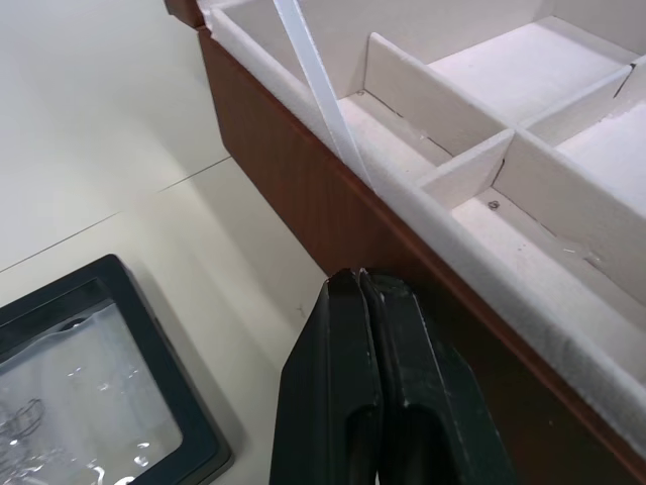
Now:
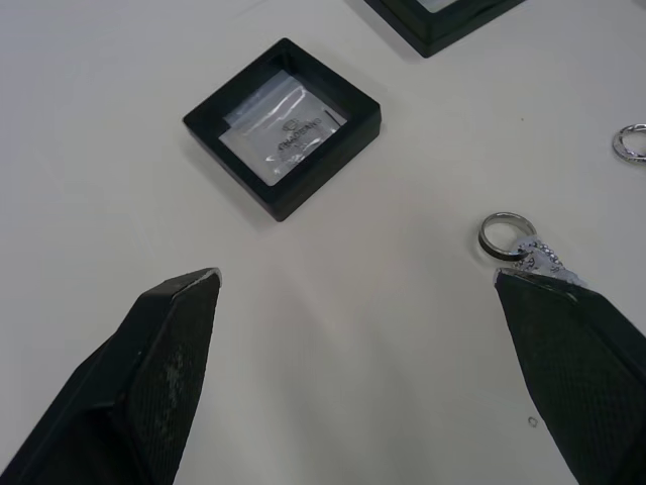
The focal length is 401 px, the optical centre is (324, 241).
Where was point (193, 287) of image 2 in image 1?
on the gripper
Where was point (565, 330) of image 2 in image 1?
on the gripper
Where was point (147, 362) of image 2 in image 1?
on the gripper
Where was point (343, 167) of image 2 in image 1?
out of view
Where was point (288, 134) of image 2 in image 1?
out of view
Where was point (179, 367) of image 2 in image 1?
on the gripper
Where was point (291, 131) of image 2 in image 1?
out of view
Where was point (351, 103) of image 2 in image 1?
out of view
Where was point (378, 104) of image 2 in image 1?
out of view
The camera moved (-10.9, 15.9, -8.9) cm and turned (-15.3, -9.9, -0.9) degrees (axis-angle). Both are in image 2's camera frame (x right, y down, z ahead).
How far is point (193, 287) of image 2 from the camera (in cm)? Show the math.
Same point in image 1: it moves with the camera, so can't triangulate
Estimated depth: about 8.3 cm
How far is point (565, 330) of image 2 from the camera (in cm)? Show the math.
Same point in image 1: it moves with the camera, so can't triangulate
Estimated depth: about 7.4 cm
